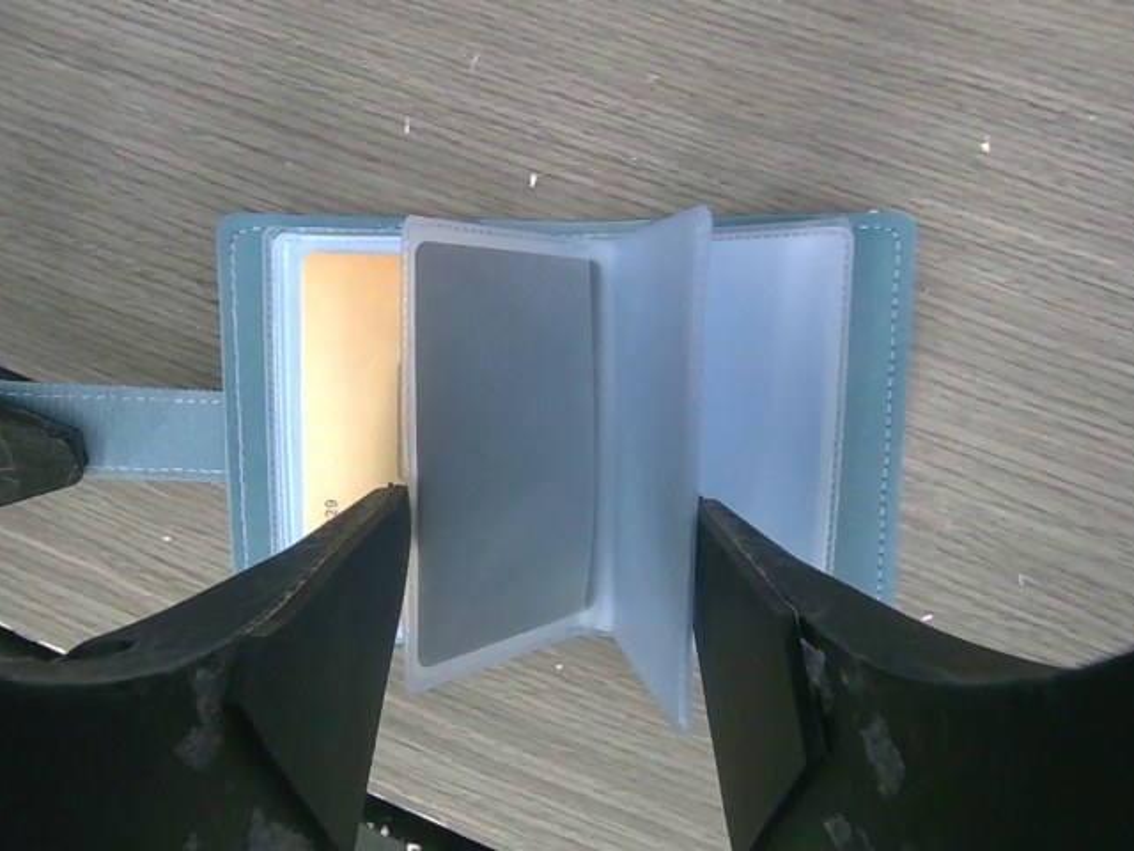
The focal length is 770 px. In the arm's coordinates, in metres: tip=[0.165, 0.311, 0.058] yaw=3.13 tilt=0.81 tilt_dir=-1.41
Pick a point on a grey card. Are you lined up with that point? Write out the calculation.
Grey card: pixel (500, 442)
Spot straight below the gripper: (553, 500)
Gap right in the image ≈ -0.009 m
Gap up in the image ≈ 0.014 m
Image right, in the arm's axes = (cos(yaw), sin(yaw)) = (cos(3.13), sin(3.13)) = (-1.000, 0.012)
Image up, in the arm's axes = (-sin(yaw), cos(yaw)) = (-0.012, -1.000)
Move = gap right * image right + gap up * image up = -0.009 * (-1.000, 0.012) + 0.014 * (-0.012, -1.000) = (0.009, -0.014) m
New position = tip + move = (0.165, 0.311) + (0.009, -0.014) = (0.174, 0.297) m
Distance to move = sqrt(0.009^2 + (-0.014)^2) = 0.017 m
Lined up (within 0.02 m)? 0.017 < 0.02, so yes
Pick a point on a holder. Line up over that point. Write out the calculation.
Holder: pixel (870, 390)
Spot straight below the gripper: (553, 500)
Gap right in the image ≈ 0.069 m
Gap up in the image ≈ 0.024 m
Image right, in the arm's axes = (cos(yaw), sin(yaw)) = (cos(3.13), sin(3.13)) = (-1.000, 0.012)
Image up, in the arm's axes = (-sin(yaw), cos(yaw)) = (-0.012, -1.000)
Move = gap right * image right + gap up * image up = 0.069 * (-1.000, 0.012) + 0.024 * (-0.012, -1.000) = (-0.069, -0.023) m
New position = tip + move = (0.165, 0.311) + (-0.069, -0.023) = (0.096, 0.288) m
Distance to move = sqrt((-0.069)^2 + (-0.023)^2) = 0.073 m
Lined up to begin with (within 0.02 m)? 0.073 >= 0.02, so no
